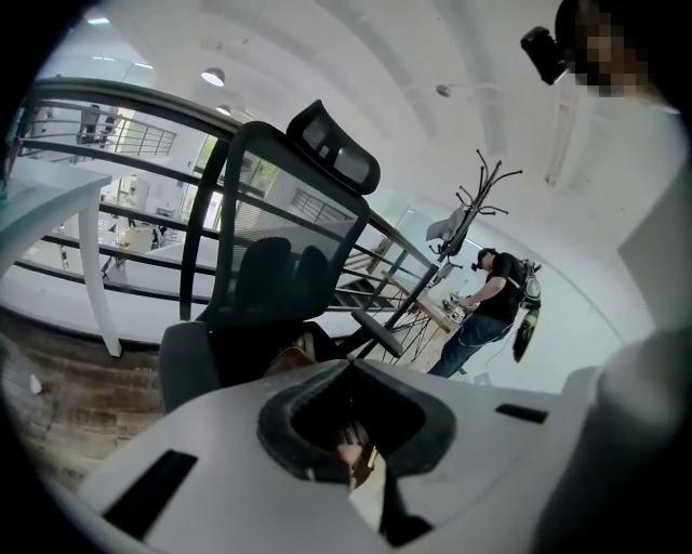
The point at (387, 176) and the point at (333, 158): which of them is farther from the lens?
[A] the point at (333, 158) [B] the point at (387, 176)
B
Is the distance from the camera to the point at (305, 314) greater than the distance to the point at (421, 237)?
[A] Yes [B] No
B
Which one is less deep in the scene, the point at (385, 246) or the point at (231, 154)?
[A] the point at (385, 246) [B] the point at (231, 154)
B
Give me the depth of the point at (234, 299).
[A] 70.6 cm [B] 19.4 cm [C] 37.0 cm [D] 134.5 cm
C
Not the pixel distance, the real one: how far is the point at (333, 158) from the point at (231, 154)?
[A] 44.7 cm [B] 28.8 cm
B
